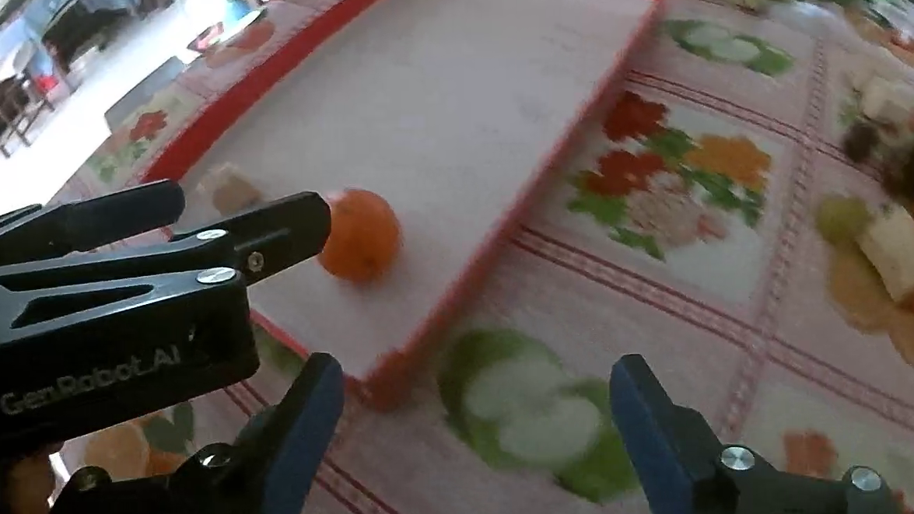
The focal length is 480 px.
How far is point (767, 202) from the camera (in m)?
0.188
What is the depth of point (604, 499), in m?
0.136
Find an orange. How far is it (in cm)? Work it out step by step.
Pixel: (364, 242)
Endpoints: (354, 282), (368, 191)
Size in the image = √((368 − 354)² + (282 − 191)²) = 92 px
Actual size ≈ 3.6 cm
Distance from the camera = focal length × actual size / size in the image = 480 × 3.6 / 92 = 18.8 cm
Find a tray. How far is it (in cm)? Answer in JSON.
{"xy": [442, 88], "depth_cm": 26.1}
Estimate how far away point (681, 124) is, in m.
0.221
